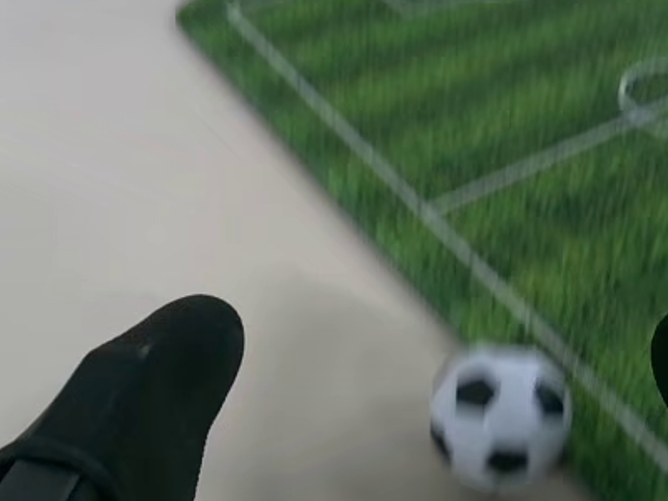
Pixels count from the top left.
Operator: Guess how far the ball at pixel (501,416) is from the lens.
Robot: 9.8cm.
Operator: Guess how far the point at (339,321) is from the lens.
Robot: 12.2cm.
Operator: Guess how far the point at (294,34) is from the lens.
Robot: 18.8cm.
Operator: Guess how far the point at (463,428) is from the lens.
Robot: 10.0cm.
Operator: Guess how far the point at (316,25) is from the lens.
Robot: 19.1cm.
